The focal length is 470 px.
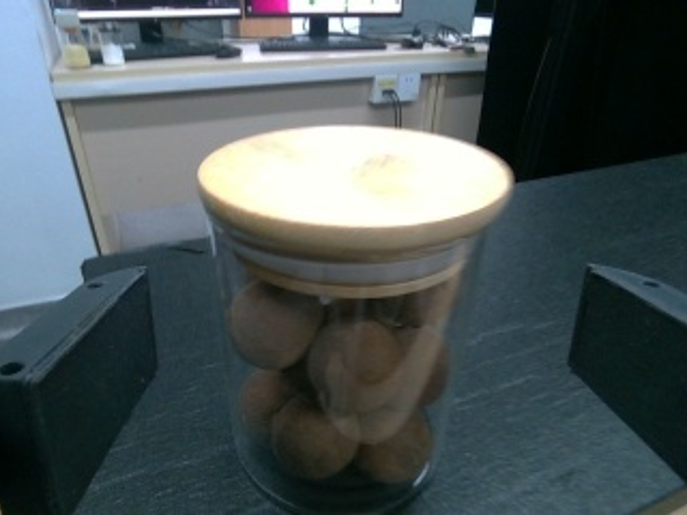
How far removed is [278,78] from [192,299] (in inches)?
53.57

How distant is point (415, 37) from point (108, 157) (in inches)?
47.12

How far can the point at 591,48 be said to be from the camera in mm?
1410

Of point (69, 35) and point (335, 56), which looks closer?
point (69, 35)

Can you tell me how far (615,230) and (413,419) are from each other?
0.247m

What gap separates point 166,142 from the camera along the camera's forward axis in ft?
4.649

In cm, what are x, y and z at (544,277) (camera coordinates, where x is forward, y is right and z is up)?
(25.5, 10.6, -1.1)

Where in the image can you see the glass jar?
(353, 322)

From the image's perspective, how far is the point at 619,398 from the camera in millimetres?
89

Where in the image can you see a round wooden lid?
(355,183)

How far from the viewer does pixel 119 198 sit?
4.710 feet

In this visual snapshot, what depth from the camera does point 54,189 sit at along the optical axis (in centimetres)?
131.6

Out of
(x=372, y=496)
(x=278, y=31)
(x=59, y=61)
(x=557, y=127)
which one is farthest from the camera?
(x=278, y=31)

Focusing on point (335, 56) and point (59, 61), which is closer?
point (59, 61)

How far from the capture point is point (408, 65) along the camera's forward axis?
161.1cm

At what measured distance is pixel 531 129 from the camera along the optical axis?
1514mm

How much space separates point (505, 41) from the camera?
1403 mm

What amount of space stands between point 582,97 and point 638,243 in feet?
4.603

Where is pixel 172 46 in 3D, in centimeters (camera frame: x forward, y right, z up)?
(152.0, -57.3, 70.9)
